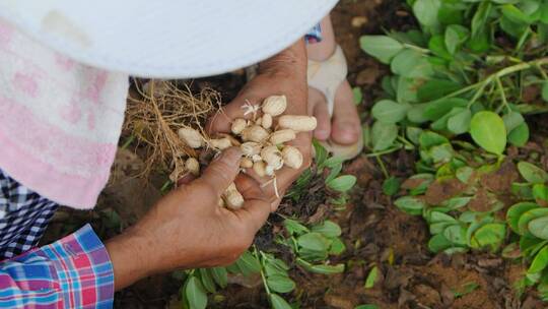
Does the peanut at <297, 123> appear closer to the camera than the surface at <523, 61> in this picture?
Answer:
Yes
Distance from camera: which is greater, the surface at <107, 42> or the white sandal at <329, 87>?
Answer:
The white sandal at <329, 87> is farther.
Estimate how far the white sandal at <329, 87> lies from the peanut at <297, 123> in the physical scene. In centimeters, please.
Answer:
Around 28 cm.
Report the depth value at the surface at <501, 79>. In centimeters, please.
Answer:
Close to 130 cm.
